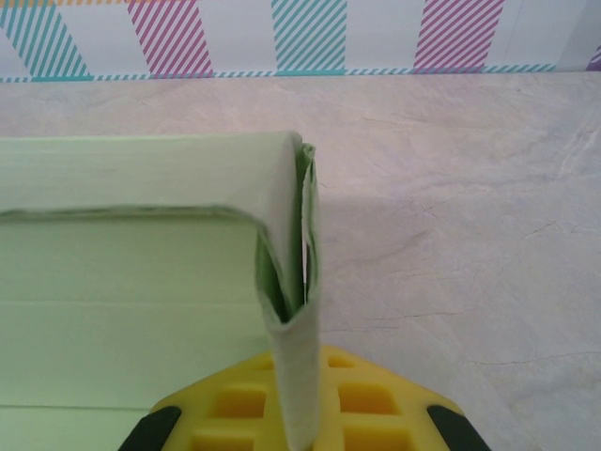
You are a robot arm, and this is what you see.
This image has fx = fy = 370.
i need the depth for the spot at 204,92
44.3 centimeters
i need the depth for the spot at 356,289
26.0 centimeters
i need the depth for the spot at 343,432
5.7 centimeters
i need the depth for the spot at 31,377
11.9 centimeters
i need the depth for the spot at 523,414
20.3 centimeters
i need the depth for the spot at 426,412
6.0 centimeters
